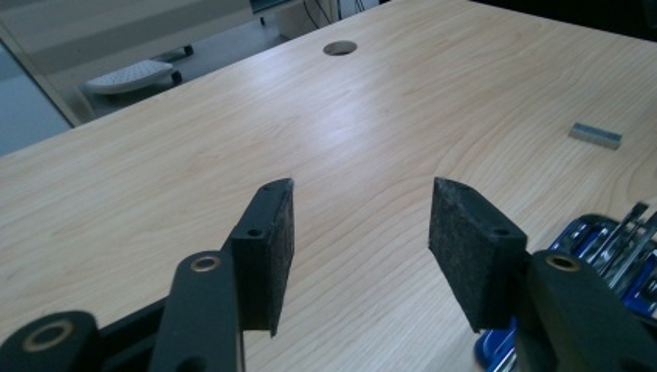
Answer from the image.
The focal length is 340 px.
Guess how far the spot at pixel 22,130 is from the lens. Estimated at 1031 millimeters.
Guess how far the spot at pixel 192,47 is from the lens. Estimated at 1918 millimeters.
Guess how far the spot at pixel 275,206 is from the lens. Estimated at 87 millimeters.
